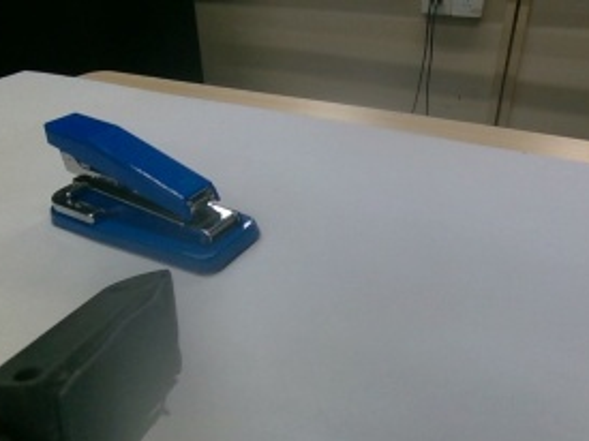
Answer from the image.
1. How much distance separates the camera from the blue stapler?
~26.5 cm
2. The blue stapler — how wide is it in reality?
~5.7 cm
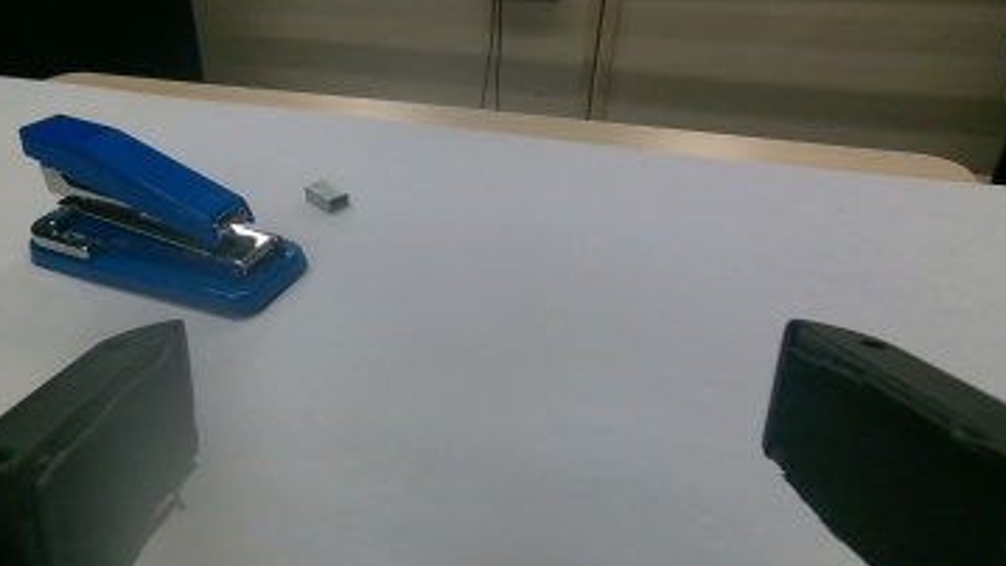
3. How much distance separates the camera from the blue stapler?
~26.5 cm
